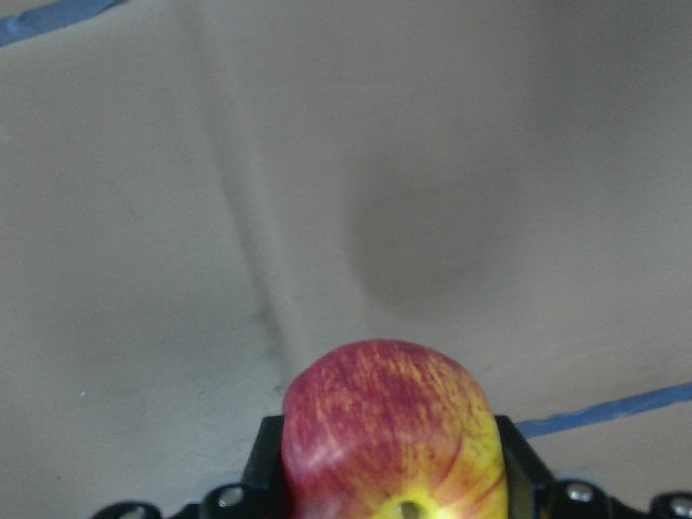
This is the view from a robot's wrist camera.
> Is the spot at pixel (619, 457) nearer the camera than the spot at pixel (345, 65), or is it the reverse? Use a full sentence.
Looking at the spot at pixel (619, 457) and the spot at pixel (345, 65), what sits nearer the lens is the spot at pixel (345, 65).
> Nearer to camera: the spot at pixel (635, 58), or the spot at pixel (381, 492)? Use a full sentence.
Comparing how far the spot at pixel (635, 58) and the spot at pixel (381, 492) are from the camera, the nearer is the spot at pixel (381, 492).
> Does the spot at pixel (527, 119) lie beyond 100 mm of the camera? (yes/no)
yes
